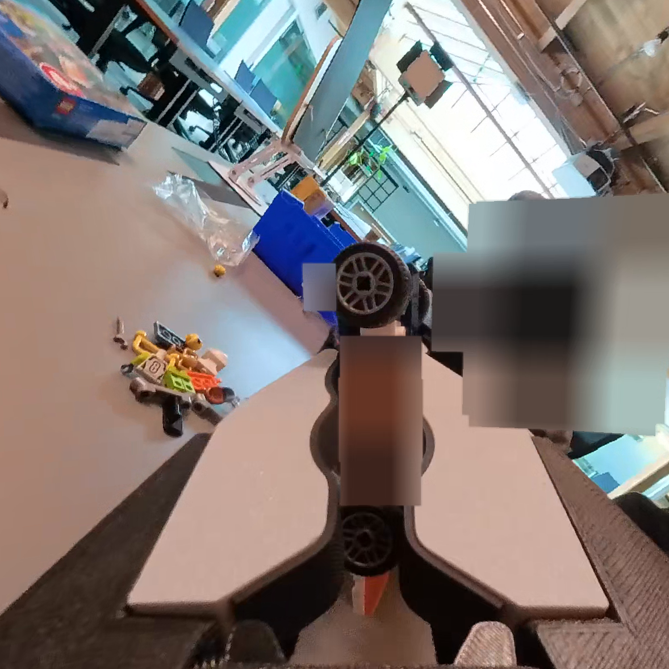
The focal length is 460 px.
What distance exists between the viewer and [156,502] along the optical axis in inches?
3.06

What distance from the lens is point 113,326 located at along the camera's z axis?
0.986 feet

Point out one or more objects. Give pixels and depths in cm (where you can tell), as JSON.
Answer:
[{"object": "clear plastic bag", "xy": [204, 217]}, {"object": "blue lego box", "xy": [3, 46], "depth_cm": 43.1}]

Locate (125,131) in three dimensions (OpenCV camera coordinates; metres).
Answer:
(-0.225, -0.216, 0.562)

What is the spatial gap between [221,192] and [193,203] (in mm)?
408

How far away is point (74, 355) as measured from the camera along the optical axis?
9.97 inches

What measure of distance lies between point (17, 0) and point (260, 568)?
0.64 meters

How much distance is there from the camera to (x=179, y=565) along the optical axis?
6.6 cm

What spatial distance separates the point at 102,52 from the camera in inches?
125.99

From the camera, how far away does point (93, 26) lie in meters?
2.94

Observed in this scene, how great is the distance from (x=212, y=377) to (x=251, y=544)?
0.887 ft

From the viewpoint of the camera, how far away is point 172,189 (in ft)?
1.86

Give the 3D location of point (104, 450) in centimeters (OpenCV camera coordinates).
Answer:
(-10.5, 5.6, 21.8)

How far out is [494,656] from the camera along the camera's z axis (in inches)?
1.99
